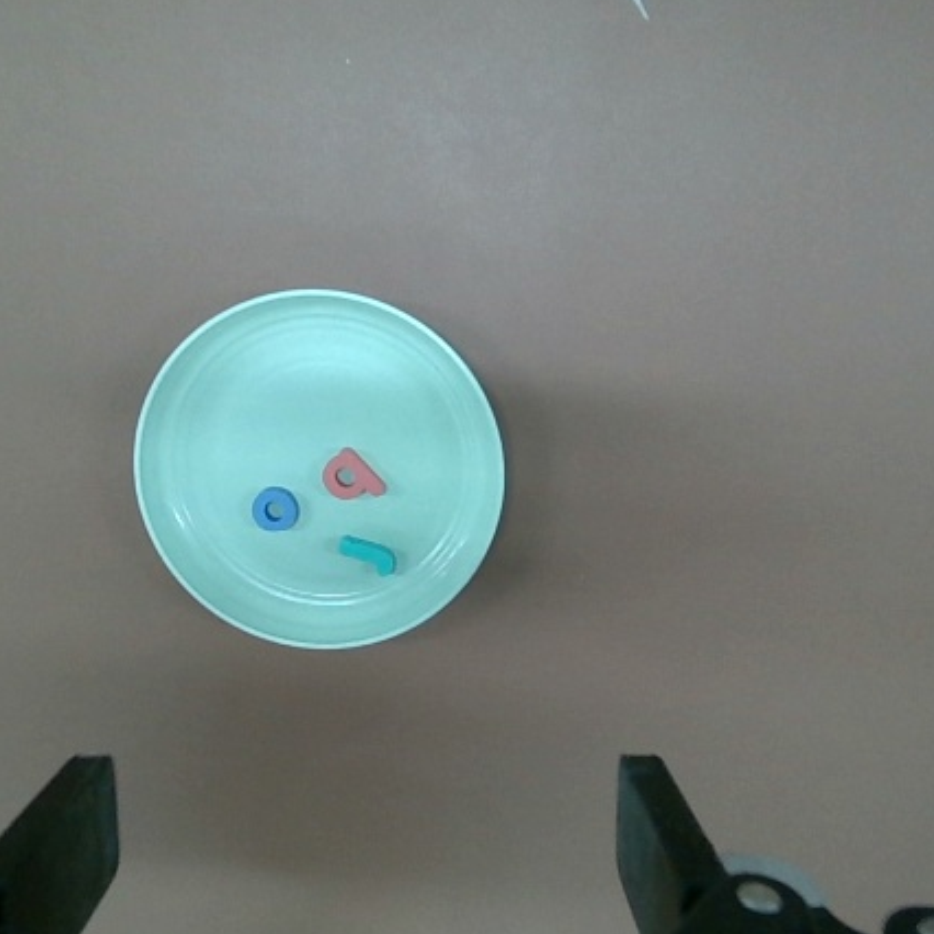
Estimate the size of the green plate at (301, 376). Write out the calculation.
Real size ~ 19.9 cm
Opposite edges: (134, 469), (503, 469)
Apparent size = 503 - 134 = 369 px
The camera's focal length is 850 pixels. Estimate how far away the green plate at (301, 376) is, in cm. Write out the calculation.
Depth = focal length * real size / apparent size = 850 * 19.9 / 369 = 45.8 cm
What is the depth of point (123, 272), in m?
0.462
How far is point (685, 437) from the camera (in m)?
0.469
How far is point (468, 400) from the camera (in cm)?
44.9
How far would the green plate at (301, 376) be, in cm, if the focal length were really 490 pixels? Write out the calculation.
Depth = focal length * real size / apparent size = 490 * 19.9 / 369 = 26.4 cm
